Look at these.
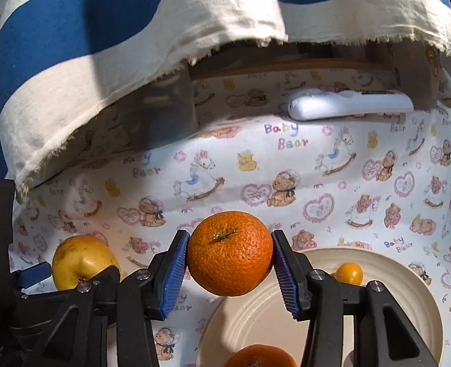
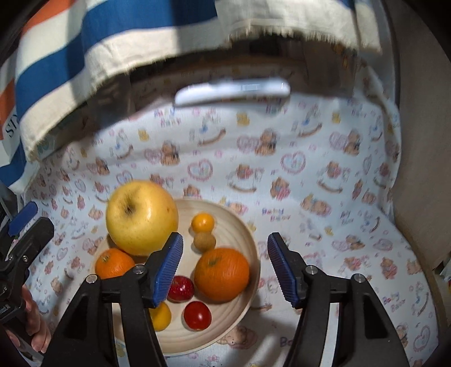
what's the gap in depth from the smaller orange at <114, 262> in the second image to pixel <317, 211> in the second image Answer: 9.4 cm.
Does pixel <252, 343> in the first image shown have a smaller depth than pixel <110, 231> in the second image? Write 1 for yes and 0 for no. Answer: 1
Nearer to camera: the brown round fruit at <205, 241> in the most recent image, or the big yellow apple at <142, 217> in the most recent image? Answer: The big yellow apple.
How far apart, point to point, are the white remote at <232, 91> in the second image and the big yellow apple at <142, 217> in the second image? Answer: 16.3 cm.
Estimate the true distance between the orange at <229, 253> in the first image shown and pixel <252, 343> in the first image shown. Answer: 10.1 cm.
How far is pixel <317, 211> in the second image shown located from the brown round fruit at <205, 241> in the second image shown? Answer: 16.9 cm.
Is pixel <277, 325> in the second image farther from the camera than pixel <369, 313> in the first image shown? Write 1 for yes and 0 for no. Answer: 1
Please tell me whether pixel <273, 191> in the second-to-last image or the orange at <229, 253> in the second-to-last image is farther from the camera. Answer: Pixel <273, 191> in the second-to-last image.
